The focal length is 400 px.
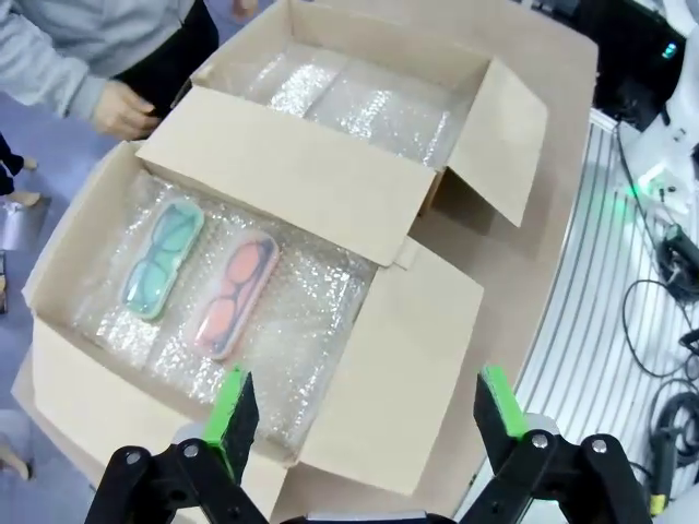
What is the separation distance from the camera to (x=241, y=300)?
0.47 m

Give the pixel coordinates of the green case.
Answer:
[162,260]

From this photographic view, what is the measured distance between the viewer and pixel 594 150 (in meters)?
0.75

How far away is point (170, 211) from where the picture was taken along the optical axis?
464 mm

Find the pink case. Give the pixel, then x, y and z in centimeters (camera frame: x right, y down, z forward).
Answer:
(236, 292), at (-13.8, 2.9, 47.1)

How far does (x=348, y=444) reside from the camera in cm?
31.9

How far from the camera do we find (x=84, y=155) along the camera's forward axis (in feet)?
5.51

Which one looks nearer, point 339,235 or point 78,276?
point 339,235

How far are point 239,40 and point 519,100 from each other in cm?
43.5

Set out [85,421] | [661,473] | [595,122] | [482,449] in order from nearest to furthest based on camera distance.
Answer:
[85,421] → [482,449] → [661,473] → [595,122]

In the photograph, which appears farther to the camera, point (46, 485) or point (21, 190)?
point (21, 190)

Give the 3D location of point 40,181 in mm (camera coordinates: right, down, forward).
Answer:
(-1652, -464, 1629)

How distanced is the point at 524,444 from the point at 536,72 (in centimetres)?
76.3

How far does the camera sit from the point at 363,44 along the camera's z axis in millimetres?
583

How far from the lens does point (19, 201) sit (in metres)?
1.50

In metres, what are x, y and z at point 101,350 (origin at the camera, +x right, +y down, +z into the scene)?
(-0.308, 0.103, 0.418)

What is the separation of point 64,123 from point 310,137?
221.7cm

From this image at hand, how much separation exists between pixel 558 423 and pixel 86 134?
2338mm

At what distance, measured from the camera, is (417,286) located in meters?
0.38
